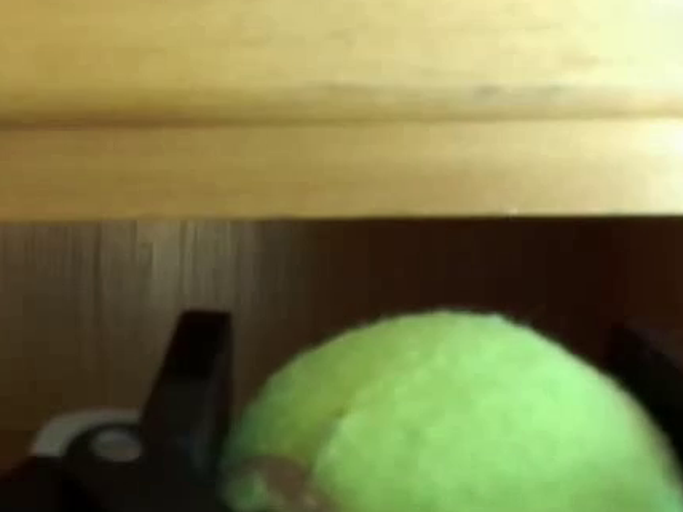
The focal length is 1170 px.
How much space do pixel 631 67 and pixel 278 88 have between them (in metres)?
0.040

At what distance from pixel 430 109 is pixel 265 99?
20 mm

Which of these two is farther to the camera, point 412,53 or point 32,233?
point 32,233

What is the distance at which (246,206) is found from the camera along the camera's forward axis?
152 millimetres

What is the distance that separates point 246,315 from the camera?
0.300 meters

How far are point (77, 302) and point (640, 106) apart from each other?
18.5 cm

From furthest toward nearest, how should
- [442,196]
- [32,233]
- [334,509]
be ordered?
[32,233] > [442,196] > [334,509]

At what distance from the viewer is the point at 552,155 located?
0.154m

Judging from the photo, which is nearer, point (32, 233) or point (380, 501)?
point (380, 501)

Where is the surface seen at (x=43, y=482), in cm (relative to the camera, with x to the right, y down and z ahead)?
(-3.1, 2.4, 11.9)

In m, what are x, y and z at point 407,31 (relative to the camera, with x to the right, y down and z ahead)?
(0.007, -0.026, 0.134)

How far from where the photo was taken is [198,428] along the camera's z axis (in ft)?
0.414

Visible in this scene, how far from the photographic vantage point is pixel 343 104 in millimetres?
137

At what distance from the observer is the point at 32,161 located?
0.146 m

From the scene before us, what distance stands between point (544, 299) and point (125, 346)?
0.355 ft

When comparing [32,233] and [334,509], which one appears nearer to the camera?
[334,509]

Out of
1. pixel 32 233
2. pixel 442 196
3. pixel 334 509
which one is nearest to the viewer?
pixel 334 509

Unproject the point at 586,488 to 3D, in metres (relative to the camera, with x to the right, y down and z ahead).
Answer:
(0.027, 0.026, 0.134)

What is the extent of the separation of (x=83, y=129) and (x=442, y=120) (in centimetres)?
4.5

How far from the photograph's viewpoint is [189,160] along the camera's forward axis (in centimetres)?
14.8

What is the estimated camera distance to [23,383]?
11.58 inches

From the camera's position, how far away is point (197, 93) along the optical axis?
13.3cm

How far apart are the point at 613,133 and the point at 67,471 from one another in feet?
0.267
